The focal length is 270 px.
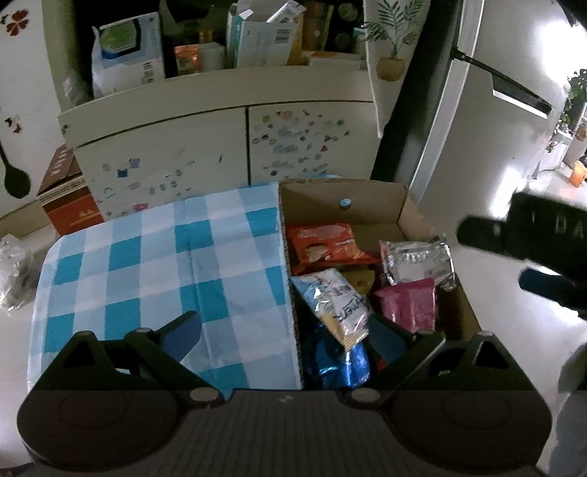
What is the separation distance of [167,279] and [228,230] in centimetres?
11.2

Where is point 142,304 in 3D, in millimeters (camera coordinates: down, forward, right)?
(65, 302, -179)

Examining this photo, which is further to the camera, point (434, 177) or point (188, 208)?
point (434, 177)

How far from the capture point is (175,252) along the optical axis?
356 mm

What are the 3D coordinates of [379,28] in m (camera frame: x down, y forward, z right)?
(-0.336, 0.287, 0.140)

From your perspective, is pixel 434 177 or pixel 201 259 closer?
pixel 201 259

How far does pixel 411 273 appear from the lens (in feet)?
0.877

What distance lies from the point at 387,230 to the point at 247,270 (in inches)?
8.43

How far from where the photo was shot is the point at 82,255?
345mm

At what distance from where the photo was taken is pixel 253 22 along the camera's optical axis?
247 mm

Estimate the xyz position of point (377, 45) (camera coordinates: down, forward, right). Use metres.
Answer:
(-0.320, 0.313, 0.142)

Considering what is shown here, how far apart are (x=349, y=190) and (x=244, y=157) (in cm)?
17.7

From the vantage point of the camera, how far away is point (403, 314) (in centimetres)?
23.6

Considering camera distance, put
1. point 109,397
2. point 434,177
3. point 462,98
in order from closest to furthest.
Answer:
1. point 109,397
2. point 462,98
3. point 434,177

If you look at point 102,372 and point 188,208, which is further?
point 188,208

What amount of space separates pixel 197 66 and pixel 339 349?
0.381 m

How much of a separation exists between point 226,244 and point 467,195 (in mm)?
589

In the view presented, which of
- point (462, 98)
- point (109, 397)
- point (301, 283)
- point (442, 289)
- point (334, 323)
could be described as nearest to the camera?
point (109, 397)

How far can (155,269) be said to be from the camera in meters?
0.337

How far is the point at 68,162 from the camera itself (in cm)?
49.0

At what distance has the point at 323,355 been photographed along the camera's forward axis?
0.696ft

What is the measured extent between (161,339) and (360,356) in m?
0.168

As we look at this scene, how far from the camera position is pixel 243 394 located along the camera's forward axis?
0.203 feet
